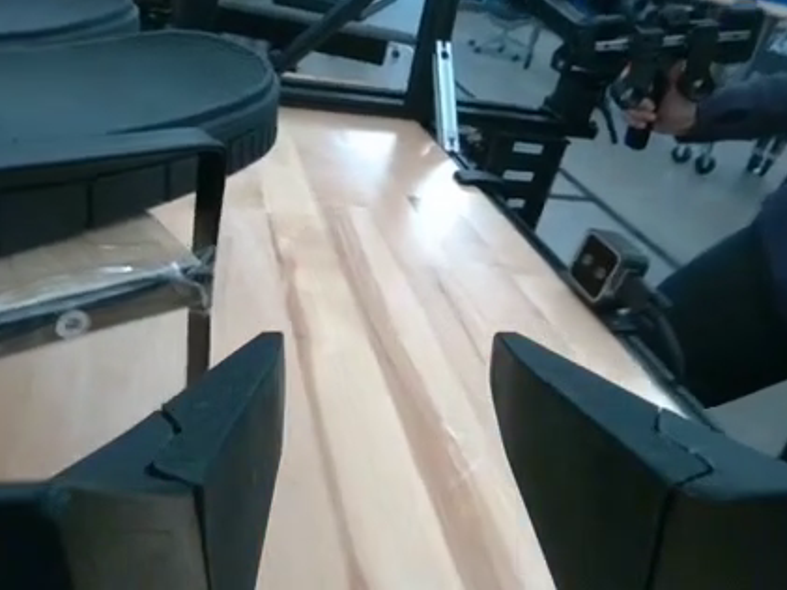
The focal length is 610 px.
The lateral offset of the black slide located at column 19, row 86 from the gripper fingertips is 9.6cm left.
To face the black slide located at column 19, row 86 head-on, the arm should shift in its camera frame up.
In this image, the depth of the black slide located at column 19, row 86 is roughly 16.0cm.
